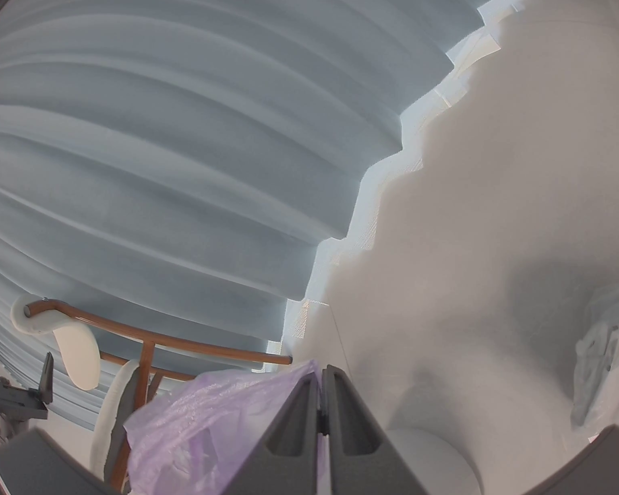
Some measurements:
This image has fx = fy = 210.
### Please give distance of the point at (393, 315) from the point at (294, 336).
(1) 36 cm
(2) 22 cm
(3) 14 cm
(1)

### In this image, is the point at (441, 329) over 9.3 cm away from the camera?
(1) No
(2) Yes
(2)

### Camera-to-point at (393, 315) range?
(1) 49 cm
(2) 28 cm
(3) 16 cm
(2)

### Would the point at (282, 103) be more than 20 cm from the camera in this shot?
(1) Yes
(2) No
(1)

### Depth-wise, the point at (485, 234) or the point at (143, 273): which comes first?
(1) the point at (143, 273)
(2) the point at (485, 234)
(2)

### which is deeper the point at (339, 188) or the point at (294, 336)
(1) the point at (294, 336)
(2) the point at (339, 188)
(1)

